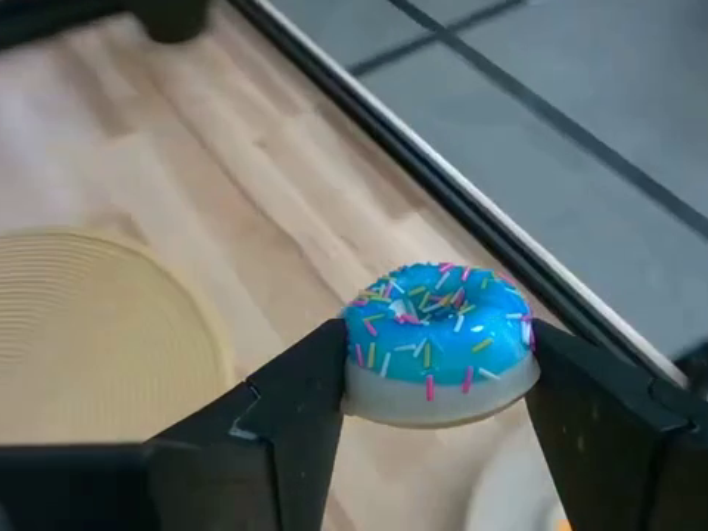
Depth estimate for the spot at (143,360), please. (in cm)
37
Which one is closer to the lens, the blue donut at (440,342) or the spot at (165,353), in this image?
blue donut at (440,342)
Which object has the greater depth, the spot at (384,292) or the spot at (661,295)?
spot at (661,295)
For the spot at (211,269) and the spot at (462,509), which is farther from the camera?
spot at (211,269)
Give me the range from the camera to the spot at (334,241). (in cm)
42
